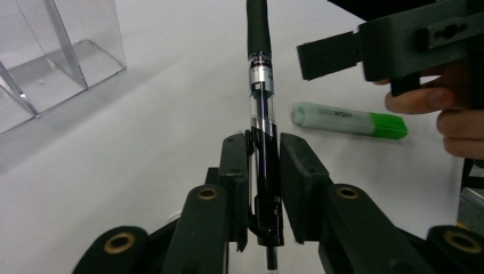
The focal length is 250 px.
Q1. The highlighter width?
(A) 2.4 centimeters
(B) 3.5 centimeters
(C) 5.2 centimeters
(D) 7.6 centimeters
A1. A

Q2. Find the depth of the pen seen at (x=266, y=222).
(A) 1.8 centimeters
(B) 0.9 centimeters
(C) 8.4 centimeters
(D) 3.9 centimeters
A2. C

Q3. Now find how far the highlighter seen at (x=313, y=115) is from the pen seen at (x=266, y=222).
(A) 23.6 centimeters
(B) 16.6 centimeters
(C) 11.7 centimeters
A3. B

